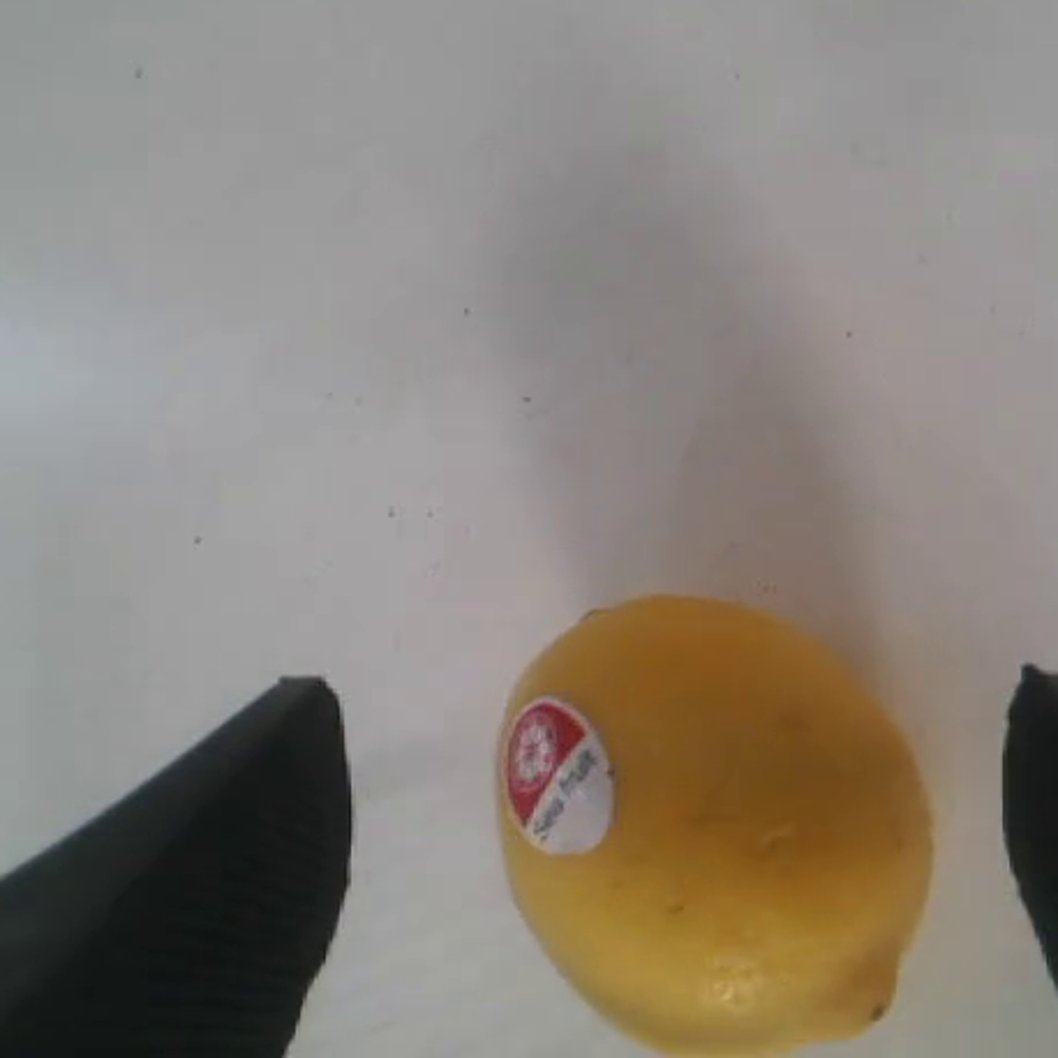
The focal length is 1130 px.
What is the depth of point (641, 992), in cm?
13.5
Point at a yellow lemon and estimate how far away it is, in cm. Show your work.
Position in the image: (724, 816)
Edges: (502, 826), (932, 826)
Apparent size = 932 − 502 = 430 px
Real size ≈ 5.5 cm
Depth = focal length × real size ÷ apparent size = 1130 × 5.5 ÷ 430 = 14.5 cm
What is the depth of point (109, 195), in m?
0.28
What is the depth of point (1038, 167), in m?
0.17
